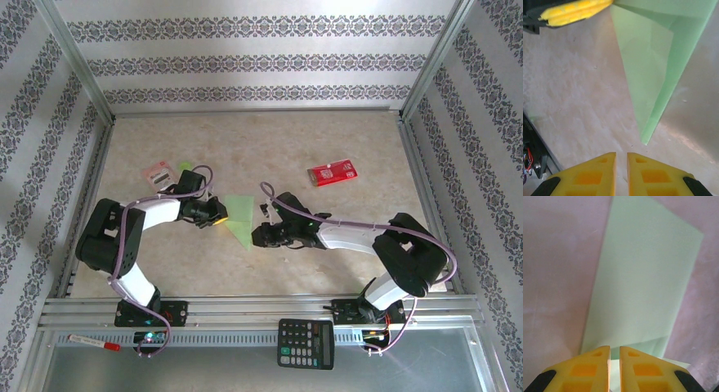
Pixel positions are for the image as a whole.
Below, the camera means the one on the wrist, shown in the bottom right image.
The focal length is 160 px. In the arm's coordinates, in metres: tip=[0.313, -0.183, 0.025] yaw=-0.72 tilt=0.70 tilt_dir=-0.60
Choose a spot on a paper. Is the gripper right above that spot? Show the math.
Paper: pixel (645, 277)
Where the gripper would land: (602, 343)
Error right in the image: about 0.035 m
Error up in the image: about 0.037 m
Image right, in the arm's axes = (cos(yaw), sin(yaw)) = (cos(-0.72), sin(-0.72)) = (0.752, -0.659)
Image up, in the arm's axes = (-sin(yaw), cos(yaw)) = (0.659, 0.752)
Move = error right * image right + error up * image up = 0.035 * (0.752, -0.659) + 0.037 * (0.659, 0.752) = (0.051, 0.005) m
Target = tip + move = (0.313, -0.183) + (0.051, 0.005) = (0.364, -0.178) m
Length of the move = sqrt(0.051^2 + 0.005^2) = 0.051 m
Lined up (within 0.02 m)? 0.051 >= 0.02, so no
